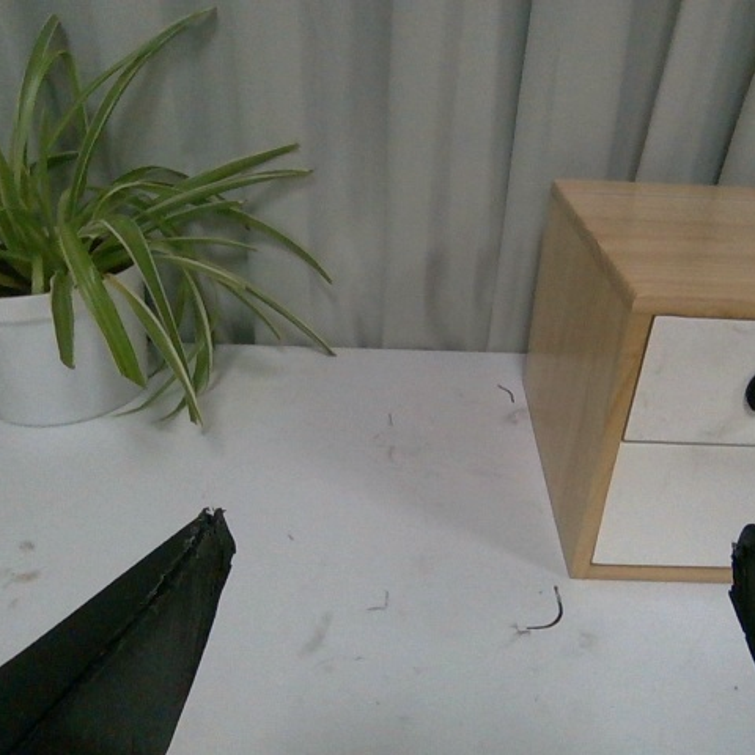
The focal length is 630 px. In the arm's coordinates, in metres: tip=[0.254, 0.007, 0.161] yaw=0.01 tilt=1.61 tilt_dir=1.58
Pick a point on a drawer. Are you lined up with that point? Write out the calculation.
Drawer: at (699, 379)
Going straight down, the gripper lands: below the picture
Offset right in the picture ~ 0.151 m
Offset up in the picture ~ 0.224 m
Picture right, in the arm's axes = (cos(yaw), sin(yaw)) = (cos(0.01), sin(0.01)) = (1.000, 0.010)
Picture up, in the arm's axes = (-sin(yaw), cos(yaw)) = (-0.010, 1.000)
Move = offset right * picture right + offset up * picture up = 0.151 * (1.000, 0.010) + 0.224 * (-0.010, 1.000) = (0.149, 0.226) m
Goal = tip + move = (0.254, 0.007) + (0.149, 0.226) = (0.403, 0.233) m
Distance to move = sqrt(0.149**2 + 0.226**2) = 0.271 m
Lined up (within 0.02 m)? 0.271 >= 0.02, so no
